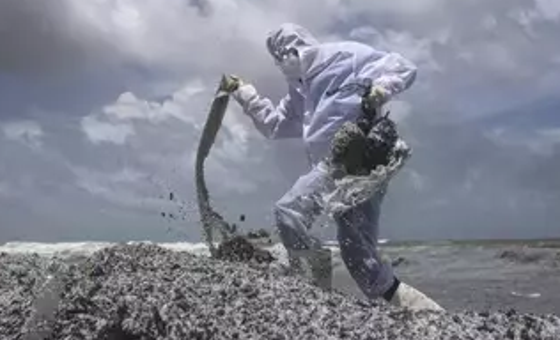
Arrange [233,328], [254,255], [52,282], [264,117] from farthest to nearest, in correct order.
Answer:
[264,117] > [254,255] > [52,282] > [233,328]

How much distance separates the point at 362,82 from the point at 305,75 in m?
0.54

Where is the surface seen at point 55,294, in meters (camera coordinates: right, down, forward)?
(-1.05, 0.59, 3.19)

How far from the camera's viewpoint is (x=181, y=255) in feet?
12.8

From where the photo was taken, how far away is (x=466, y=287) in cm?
978

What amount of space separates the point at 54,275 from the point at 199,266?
34.1 inches

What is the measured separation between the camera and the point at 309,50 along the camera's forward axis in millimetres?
4968

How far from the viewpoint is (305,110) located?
5.08 m

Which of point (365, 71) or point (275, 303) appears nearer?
point (275, 303)

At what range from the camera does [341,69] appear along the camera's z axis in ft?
15.6

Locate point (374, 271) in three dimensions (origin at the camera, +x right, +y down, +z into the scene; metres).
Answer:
(0.65, 0.69, 4.40)

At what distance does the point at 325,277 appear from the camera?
440 centimetres

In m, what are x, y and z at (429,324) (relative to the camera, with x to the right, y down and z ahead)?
(0.61, 0.63, 2.63)

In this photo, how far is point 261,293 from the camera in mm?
2904

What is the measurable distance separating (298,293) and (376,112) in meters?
1.84

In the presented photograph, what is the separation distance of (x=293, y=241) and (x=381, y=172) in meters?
0.76

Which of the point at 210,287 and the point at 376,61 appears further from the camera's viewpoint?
the point at 376,61

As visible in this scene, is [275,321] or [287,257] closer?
[275,321]

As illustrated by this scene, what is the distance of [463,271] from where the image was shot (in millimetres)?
13249

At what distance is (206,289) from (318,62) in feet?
8.13

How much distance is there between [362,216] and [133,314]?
2226 mm

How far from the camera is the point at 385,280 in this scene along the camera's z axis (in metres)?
4.40

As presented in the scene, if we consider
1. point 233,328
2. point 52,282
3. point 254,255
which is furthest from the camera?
point 254,255
